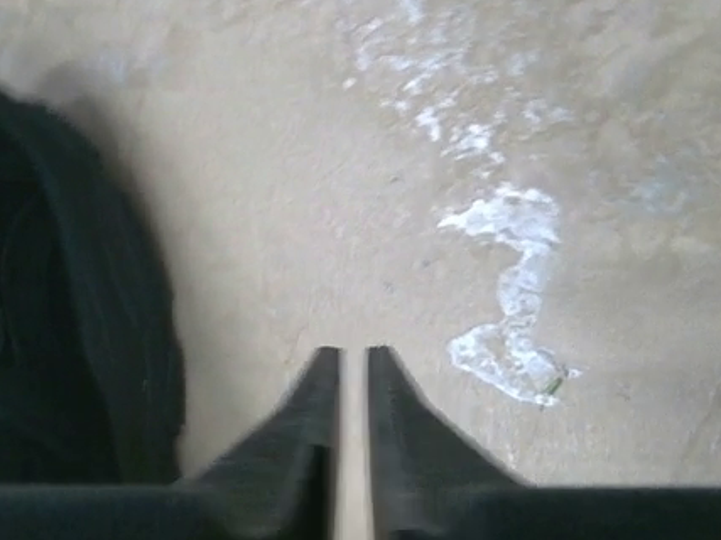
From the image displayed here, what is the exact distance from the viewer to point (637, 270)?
18.0 centimetres

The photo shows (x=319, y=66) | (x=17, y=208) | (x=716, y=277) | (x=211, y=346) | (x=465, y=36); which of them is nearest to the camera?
(x=716, y=277)

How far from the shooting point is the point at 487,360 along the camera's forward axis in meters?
0.205

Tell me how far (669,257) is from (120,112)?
19.1cm

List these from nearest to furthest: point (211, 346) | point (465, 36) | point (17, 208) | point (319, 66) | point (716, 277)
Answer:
point (716, 277), point (465, 36), point (319, 66), point (17, 208), point (211, 346)

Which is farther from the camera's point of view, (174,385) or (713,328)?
(174,385)

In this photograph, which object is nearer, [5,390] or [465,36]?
[465,36]

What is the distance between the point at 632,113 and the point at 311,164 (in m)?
0.094

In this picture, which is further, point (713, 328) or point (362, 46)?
point (362, 46)

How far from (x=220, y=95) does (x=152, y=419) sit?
0.117 meters

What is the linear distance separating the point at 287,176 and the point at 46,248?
0.080m

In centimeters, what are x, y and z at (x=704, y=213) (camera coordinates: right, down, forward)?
(8.0, -1.3, 17.0)

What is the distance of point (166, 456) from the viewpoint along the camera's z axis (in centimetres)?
27.3

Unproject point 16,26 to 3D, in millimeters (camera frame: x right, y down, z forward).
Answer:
(-134, -95, 286)

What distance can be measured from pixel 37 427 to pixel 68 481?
2.3 cm

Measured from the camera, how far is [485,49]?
19.0cm

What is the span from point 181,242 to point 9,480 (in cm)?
9.4

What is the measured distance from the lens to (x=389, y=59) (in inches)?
8.07

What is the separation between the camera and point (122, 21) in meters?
0.256

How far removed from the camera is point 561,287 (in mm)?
190

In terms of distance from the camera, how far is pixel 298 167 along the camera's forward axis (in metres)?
0.228

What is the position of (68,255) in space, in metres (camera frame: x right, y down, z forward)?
(-0.094, -0.005, 0.235)

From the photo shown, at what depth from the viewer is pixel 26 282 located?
0.227m
